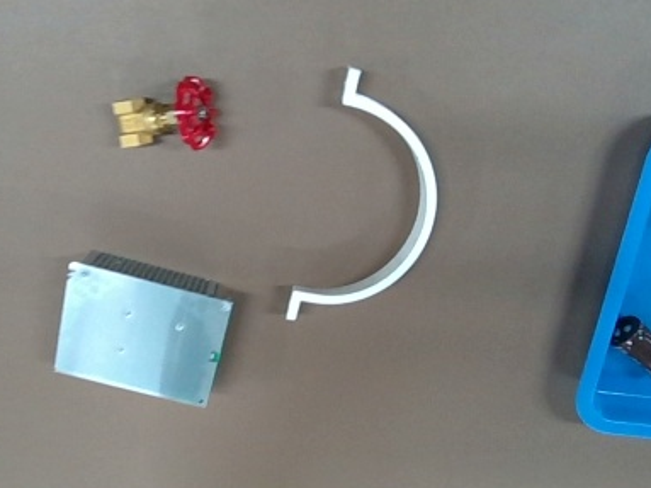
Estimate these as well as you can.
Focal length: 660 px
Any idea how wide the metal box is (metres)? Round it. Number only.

0.13

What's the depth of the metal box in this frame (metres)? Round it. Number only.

0.53

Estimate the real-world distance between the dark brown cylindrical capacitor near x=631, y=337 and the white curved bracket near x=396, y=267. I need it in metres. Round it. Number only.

0.20

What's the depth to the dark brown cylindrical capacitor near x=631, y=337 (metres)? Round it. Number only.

0.52

